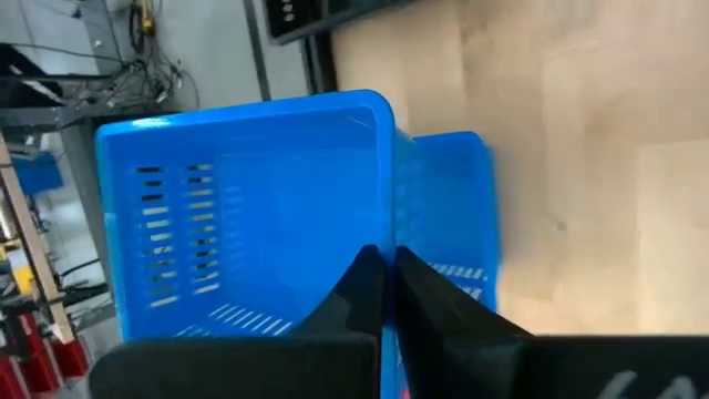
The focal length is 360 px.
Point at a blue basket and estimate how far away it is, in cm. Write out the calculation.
Pixel: (252, 190)
Edge pixels: (108, 238), (493, 191)
Size in the image = √((493 - 108)² + (238 - 191)²) = 388 px
True size ≈ 22.1 cm
Depth = focal length × true size / size in the image = 360 × 22.1 / 388 = 20.5 cm
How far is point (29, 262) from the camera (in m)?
1.68
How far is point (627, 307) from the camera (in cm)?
21.4
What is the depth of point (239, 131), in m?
0.14
